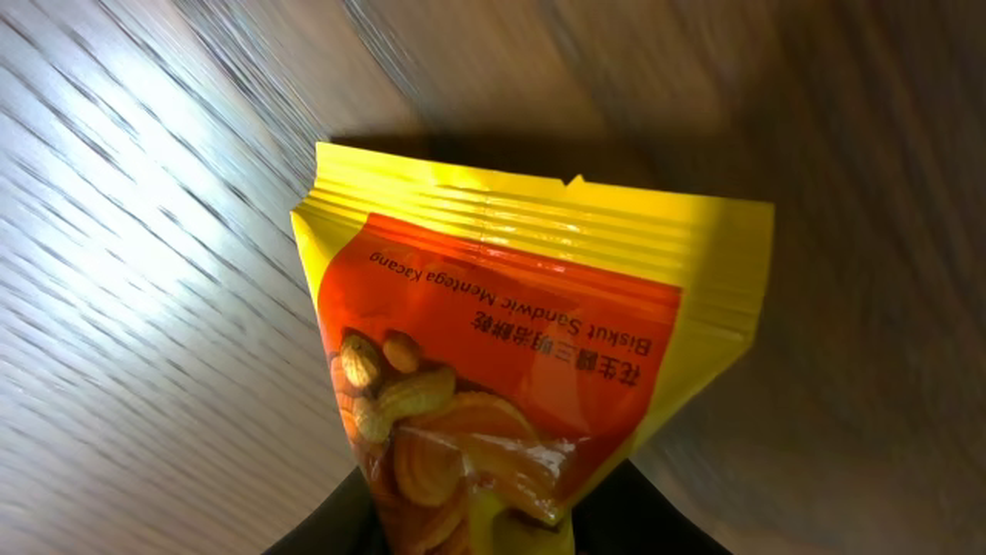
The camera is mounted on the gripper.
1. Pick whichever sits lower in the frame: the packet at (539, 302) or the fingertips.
the fingertips
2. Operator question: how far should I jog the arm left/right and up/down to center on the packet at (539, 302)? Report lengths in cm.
0.7 cm right; 4.0 cm up
